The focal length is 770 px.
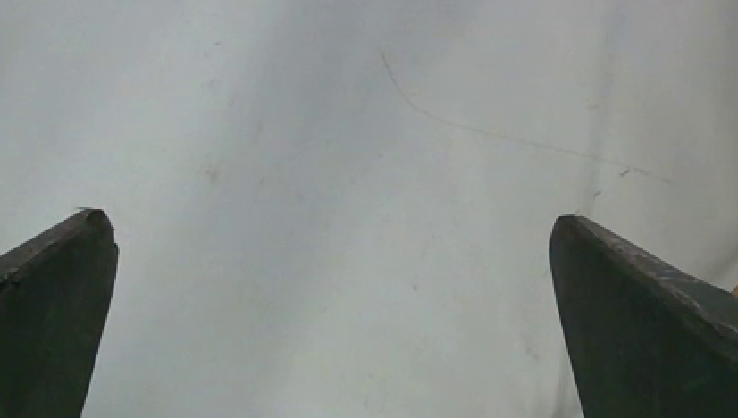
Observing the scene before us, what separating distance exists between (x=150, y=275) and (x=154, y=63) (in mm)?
106

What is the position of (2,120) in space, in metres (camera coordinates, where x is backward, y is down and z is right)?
(-0.360, -0.043, -0.177)

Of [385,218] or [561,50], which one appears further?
[561,50]

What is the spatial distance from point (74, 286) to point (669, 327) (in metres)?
0.091

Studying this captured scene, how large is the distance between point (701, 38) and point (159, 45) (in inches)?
11.45

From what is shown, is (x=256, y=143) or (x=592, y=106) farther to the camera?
(x=592, y=106)

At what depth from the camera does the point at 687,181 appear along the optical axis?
399 millimetres

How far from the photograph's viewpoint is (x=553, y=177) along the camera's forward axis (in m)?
0.390

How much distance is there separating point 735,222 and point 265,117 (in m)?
0.243

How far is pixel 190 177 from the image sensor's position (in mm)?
366

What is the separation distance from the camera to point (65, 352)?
0.409 feet

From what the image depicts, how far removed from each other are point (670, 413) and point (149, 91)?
0.320 m

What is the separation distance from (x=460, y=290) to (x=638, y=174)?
0.370 feet

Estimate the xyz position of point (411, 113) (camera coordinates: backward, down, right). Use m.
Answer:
(-0.388, -0.049, 0.021)

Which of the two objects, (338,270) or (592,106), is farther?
(592,106)

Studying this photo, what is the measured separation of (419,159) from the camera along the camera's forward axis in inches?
15.06

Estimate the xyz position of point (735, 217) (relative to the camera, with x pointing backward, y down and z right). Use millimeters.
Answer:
(-398, 3, 185)

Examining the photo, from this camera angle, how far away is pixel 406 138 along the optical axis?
1.261 feet

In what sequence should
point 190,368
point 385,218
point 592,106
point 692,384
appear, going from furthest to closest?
1. point 592,106
2. point 385,218
3. point 190,368
4. point 692,384

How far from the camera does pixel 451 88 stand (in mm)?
394

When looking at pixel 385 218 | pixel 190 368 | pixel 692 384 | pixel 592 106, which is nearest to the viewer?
pixel 692 384

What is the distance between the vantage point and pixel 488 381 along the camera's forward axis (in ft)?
1.189

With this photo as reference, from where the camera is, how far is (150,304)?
1.149 ft
